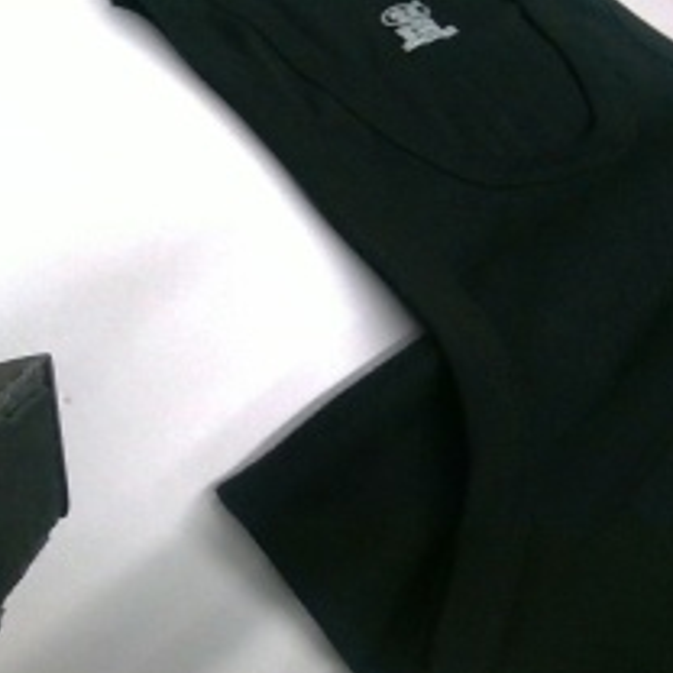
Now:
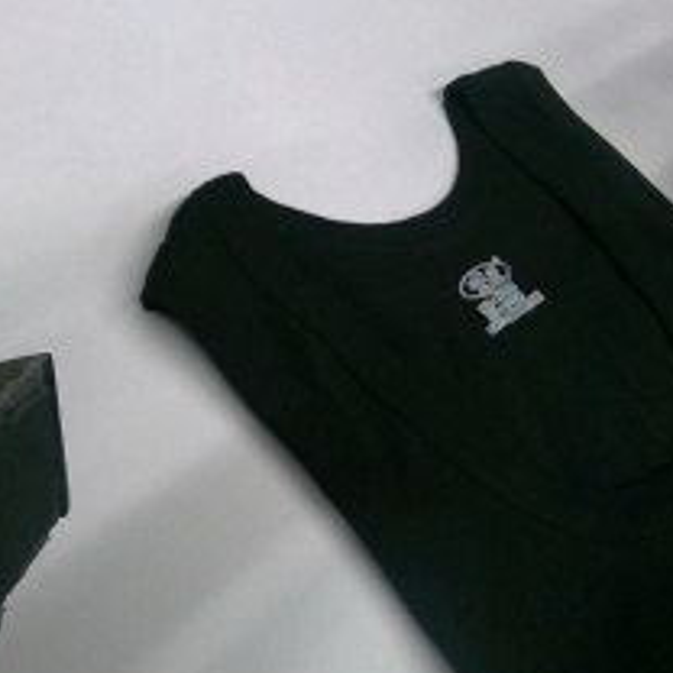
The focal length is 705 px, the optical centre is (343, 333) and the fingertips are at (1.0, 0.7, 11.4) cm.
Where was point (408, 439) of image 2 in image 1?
[328, 105]
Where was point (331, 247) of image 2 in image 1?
out of view
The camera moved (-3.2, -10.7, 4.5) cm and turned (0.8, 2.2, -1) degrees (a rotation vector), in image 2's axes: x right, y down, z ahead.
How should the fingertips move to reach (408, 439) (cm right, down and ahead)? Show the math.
Same point in image 1: (328, 105)
Lens distortion: small
Corrected for the turn = (328, 105) rotated by (-0.8, -2.2, 1) degrees = (305, 115)
Shift in y = 115 - 439 = -324 px
Pixels from centre = 115 - 333 = -218 px
Depth = (focal length * move down - pixels from centre * move ahead) / shift = (705 * (-10.7) - (-218) * 4.5) / (-324) = (-7543.5 - (-981)) / (-324) = -6562.5 / (-324) = 20.3 cm
Right of the camera = (x - centre x) * depth / focal length = (408 - 343) * 20.3 / 705 = 1.9 cm
Down from the camera = (y - centre y) * depth / focal length = (439 - 333) * 20.3 / 705 = 3.1 cm
Offset = (right, down, depth) - fingertips = (1.9, 3.1, 20.3) - (1.0, 0.7, 11.4) = (0.9, 2.4, 8.9) cm
Is that point where the fingertips would close? no
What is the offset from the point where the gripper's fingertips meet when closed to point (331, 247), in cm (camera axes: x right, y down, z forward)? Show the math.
Same point in image 1: out of view, so can't triangulate
Depth ~ 22.8 cm
Right of the camera = (x - centre x) * depth / focal length = (331 - 343) * 22.8 / 705 = -0.4 cm
Down from the camera = (y - centre y) * depth / focal length = (247 - 333) * 22.8 / 705 = -2.8 cm
Offset = (right, down, depth) - fingertips = (-0.4, -2.8, 22.8) - (1.0, 0.7, 11.4) = (-1.4, -3.5, 11.4) cm
Is that point where the fingertips would close? no
